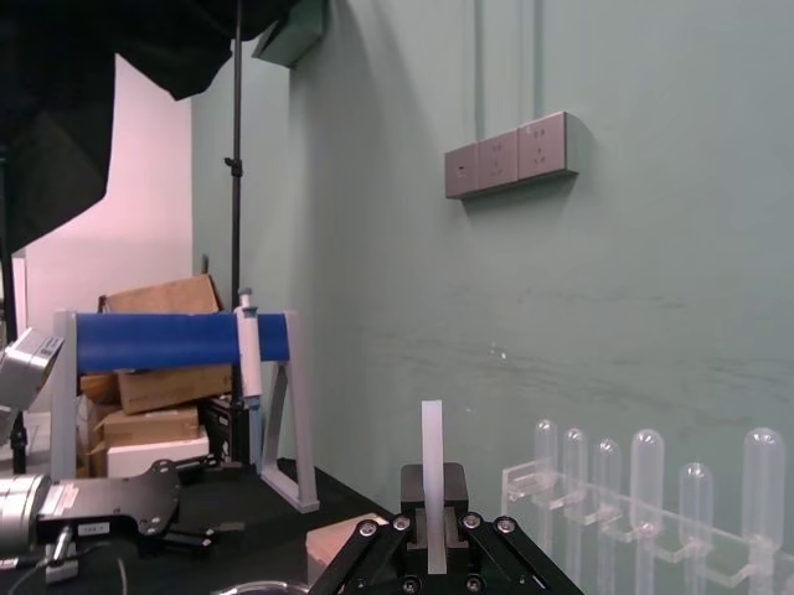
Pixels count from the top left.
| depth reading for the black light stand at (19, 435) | 97.0 cm |
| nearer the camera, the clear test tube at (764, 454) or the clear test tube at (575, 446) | the clear test tube at (764, 454) |
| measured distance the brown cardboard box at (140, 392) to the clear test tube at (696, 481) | 184.2 cm |
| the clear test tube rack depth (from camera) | 28.2 cm |
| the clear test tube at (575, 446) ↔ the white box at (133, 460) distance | 166.5 cm |
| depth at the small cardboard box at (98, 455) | 175.1 cm |
